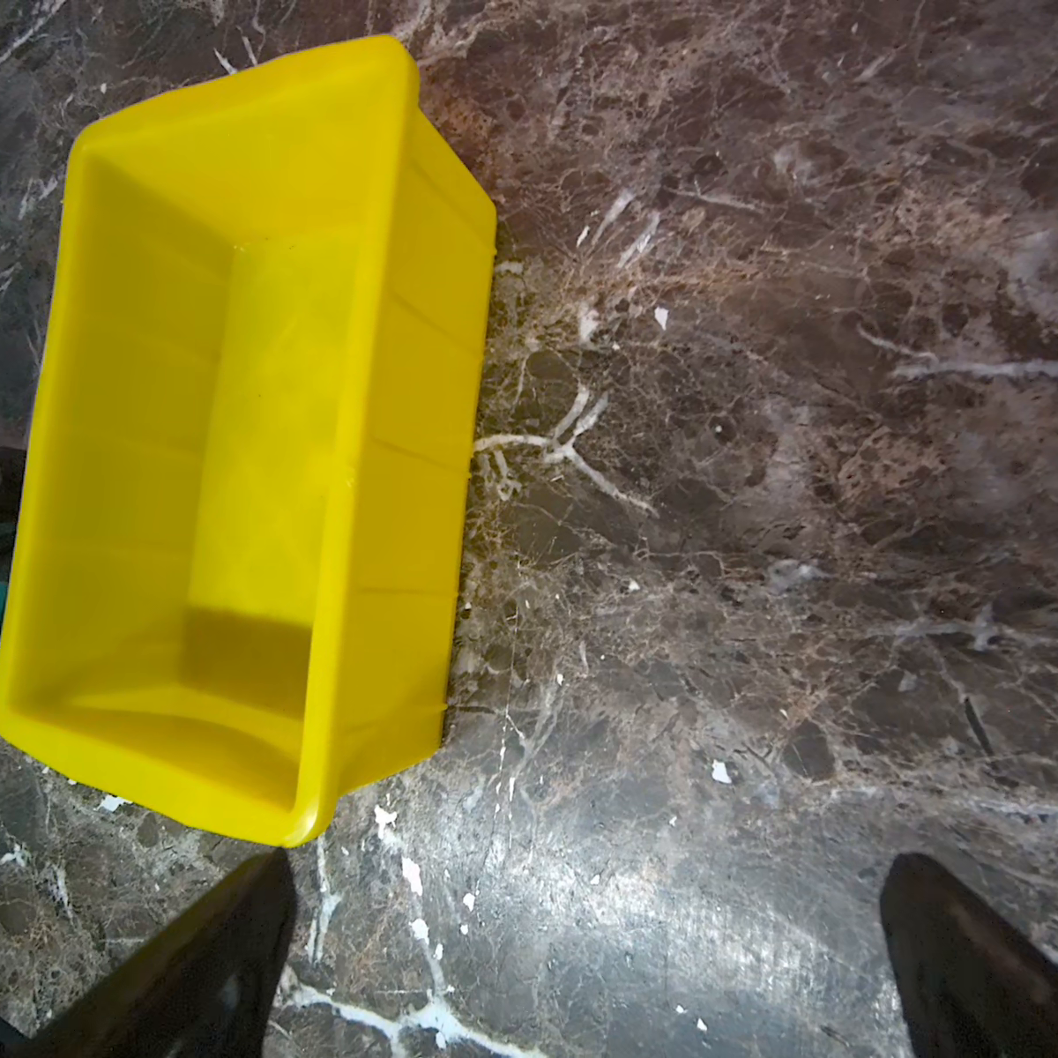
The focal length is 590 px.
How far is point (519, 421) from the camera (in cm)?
24.6
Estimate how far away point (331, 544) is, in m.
0.173
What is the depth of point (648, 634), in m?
0.218
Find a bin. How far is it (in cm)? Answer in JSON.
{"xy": [420, 413], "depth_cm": 20.7}
